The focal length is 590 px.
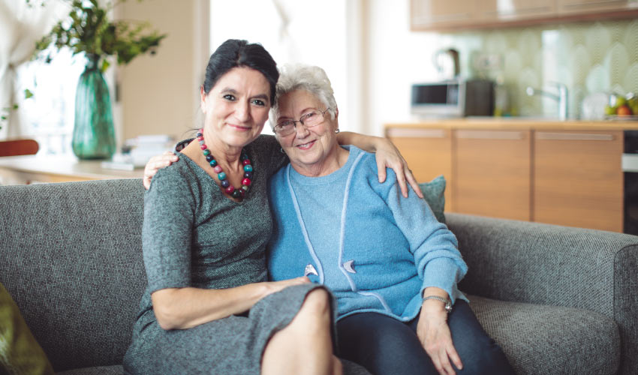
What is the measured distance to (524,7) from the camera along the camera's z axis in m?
4.20

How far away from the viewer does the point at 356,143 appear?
6.34 feet

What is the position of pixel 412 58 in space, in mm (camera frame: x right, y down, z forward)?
(817, -1125, 5145)

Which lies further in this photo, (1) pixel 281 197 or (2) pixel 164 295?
(1) pixel 281 197

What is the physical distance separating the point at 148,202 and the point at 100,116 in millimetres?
1463

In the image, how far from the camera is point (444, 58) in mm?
4750

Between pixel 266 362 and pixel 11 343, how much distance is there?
1.70ft

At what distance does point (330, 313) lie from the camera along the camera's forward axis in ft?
3.98

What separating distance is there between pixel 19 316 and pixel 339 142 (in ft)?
3.48

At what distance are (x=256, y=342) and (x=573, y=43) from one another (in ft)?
13.0

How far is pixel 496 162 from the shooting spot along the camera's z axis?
4.08 m

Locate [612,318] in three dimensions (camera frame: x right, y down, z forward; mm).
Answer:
(878, 392, 1764)

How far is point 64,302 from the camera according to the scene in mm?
1481

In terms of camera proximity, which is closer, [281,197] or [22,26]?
[281,197]

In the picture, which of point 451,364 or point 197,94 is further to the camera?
point 197,94

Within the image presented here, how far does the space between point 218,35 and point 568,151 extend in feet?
8.08

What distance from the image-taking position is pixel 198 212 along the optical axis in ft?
4.63

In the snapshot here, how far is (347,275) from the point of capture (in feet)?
5.30

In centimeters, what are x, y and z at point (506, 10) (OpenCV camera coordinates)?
(136, -128, 427)

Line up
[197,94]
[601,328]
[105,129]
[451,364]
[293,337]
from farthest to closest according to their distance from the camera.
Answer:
[197,94] → [105,129] → [601,328] → [451,364] → [293,337]

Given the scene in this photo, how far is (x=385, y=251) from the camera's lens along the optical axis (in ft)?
5.41

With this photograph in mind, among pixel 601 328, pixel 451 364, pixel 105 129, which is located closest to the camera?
pixel 451 364

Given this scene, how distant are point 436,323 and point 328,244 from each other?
0.37m
